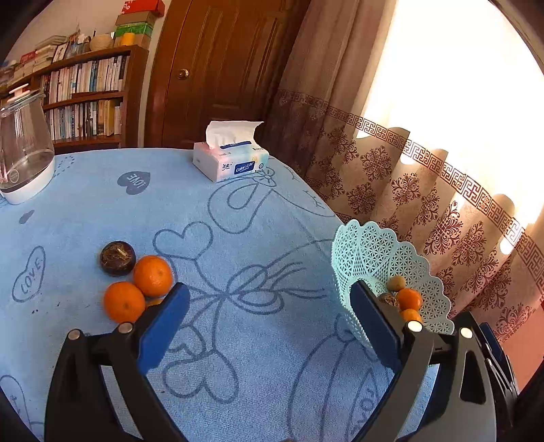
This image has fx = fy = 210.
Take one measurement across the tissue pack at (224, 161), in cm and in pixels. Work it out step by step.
Physical size ≈ 15.0 cm
Edges: (192, 161), (267, 162)
Size in the image = √((267 - 192)² + (162 - 161)²) = 75 px
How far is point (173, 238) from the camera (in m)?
0.233
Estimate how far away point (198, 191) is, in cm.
31.9
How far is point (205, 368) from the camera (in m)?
0.136
